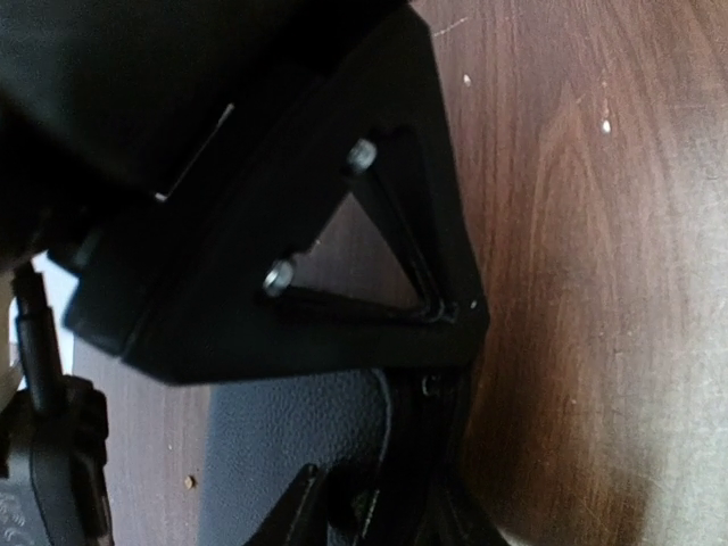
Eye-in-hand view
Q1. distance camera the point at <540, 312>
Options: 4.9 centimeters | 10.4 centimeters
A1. 10.4 centimeters

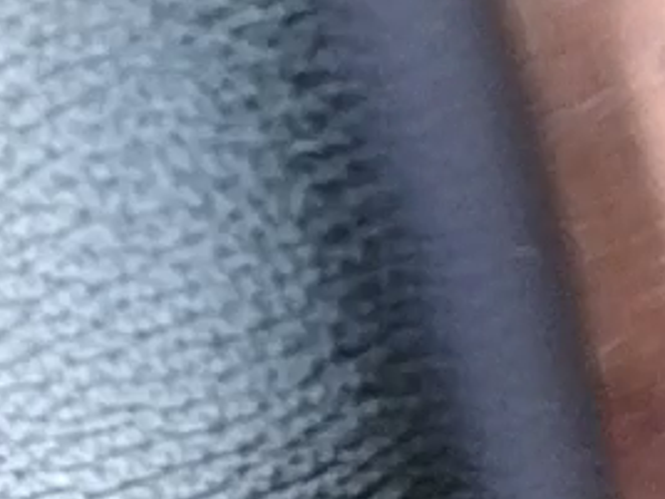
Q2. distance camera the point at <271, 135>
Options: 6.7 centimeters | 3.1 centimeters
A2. 6.7 centimeters

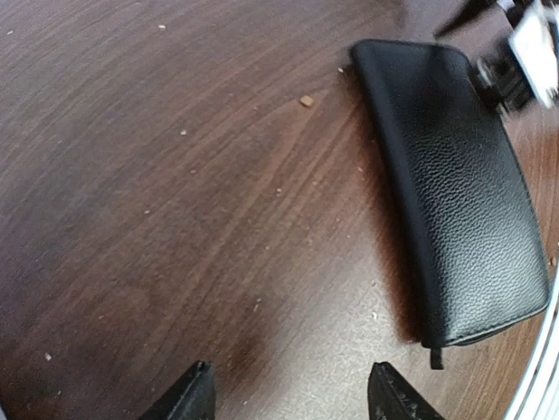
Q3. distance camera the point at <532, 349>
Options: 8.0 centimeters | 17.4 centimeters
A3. 17.4 centimeters

